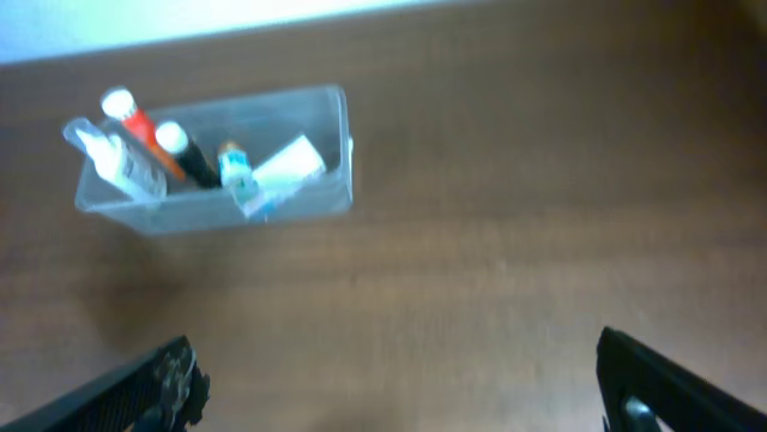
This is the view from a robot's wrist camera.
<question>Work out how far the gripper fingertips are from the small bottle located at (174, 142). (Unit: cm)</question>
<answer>44.9 cm</answer>
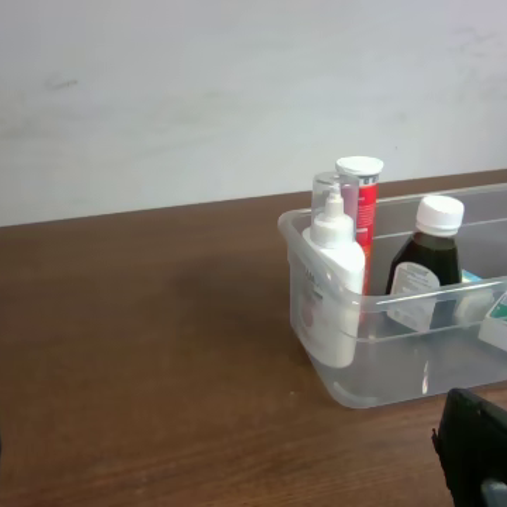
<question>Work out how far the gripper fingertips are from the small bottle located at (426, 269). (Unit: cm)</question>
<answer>28.0 cm</answer>
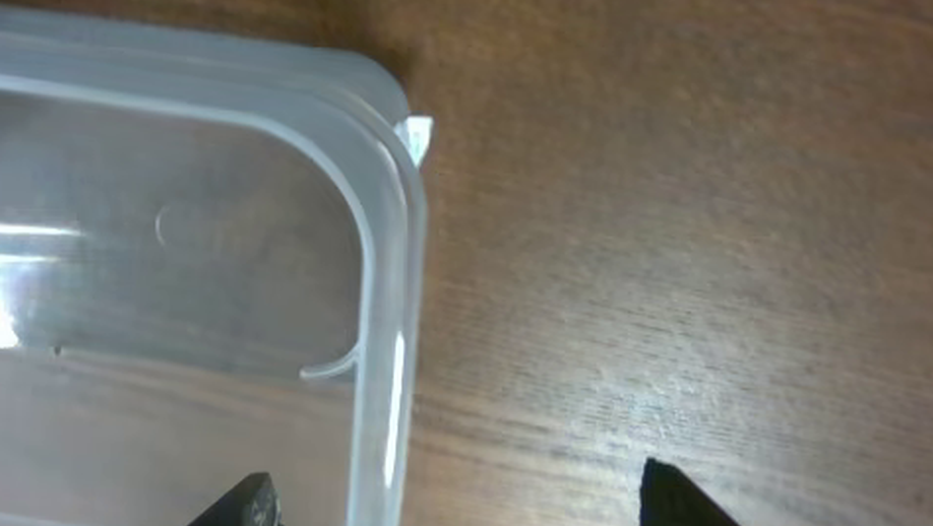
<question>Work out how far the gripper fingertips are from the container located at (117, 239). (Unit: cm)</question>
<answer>15.9 cm</answer>
